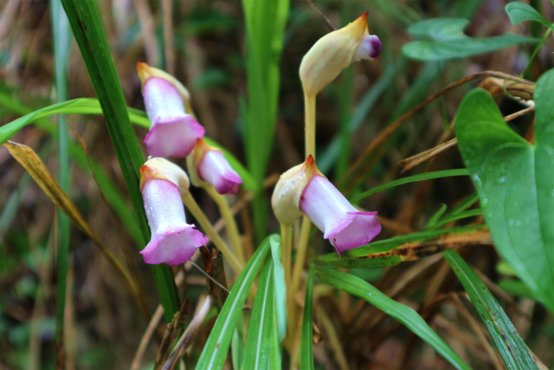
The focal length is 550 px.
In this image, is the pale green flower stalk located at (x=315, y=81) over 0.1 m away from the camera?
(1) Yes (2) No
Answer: 1
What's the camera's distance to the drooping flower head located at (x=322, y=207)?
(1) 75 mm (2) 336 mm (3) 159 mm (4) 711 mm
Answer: 3
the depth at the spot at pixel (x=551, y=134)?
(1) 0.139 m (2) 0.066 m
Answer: 1
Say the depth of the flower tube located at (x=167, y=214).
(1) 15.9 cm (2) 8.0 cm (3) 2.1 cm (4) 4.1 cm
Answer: 1
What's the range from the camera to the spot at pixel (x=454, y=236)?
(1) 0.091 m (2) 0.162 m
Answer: 2
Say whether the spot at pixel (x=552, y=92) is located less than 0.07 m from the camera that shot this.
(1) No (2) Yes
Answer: 1
